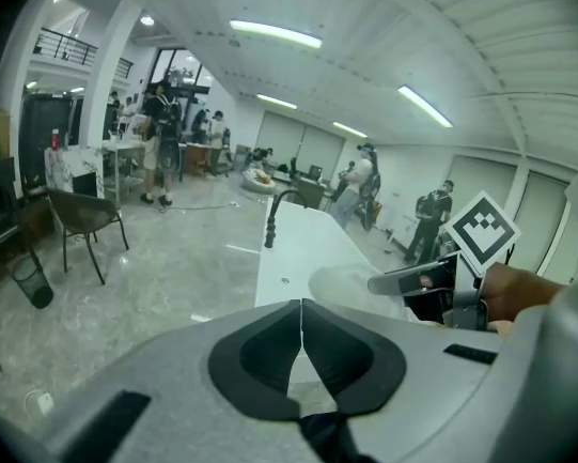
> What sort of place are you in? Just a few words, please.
A busy indoor office or lab
> Which is farther away in this picture, pixel column 150, row 246 or pixel column 245, row 110?
pixel column 245, row 110
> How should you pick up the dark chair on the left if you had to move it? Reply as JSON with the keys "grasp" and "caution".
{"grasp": "hold it firmly by the armrest or the top edge of the backrest", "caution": "lift it clear of the floor so the thin legs don't scrape or catch"}
> Roughly how far is the spot @ column 350, row 288 from pixel column 243, row 294 in the actual scene? Give it in meters. Just the number.
1.16
> Could you figure out which of pixel column 243, row 294 and pixel column 294, row 138 is farther away?
pixel column 294, row 138
> Is pixel column 193, row 95 nearer the camera than the spot @ column 350, row 288 is?
No
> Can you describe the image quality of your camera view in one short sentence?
The view is wide-angle and distorted, with a slightly hazy, soft look and a greenish tint.
